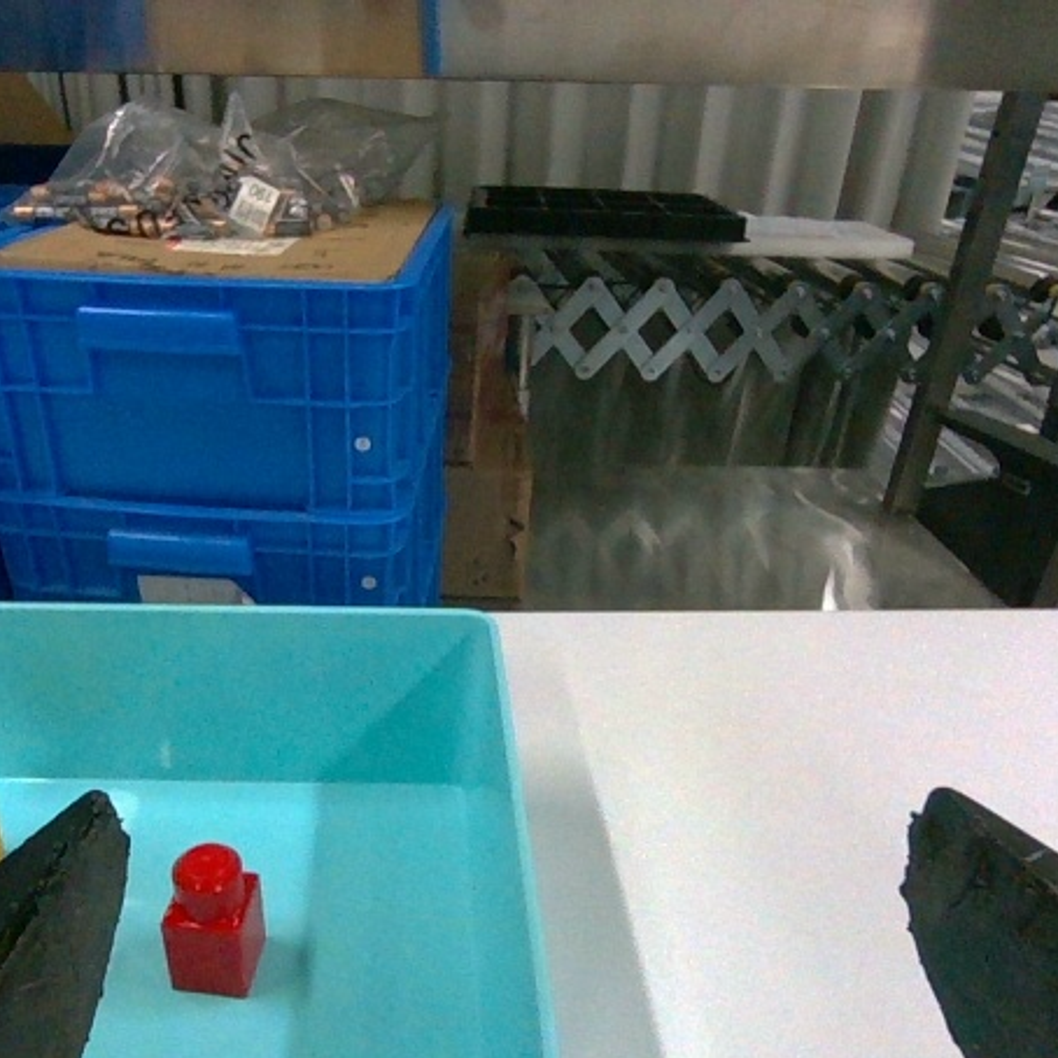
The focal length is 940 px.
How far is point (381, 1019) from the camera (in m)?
0.36
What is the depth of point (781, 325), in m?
1.55
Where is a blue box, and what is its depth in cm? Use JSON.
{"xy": [336, 744], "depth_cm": 46.6}
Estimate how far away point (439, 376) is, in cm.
86.2
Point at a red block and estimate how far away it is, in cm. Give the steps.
Pixel: (215, 919)
Opposite edges: (164, 920), (262, 920)
Span in pixels = 262 − 164 = 98 px
Actual span ≈ 3.8 cm
Distance = focal length × actual span / span in pixels = 940 × 3.8 / 98 = 36.4 cm
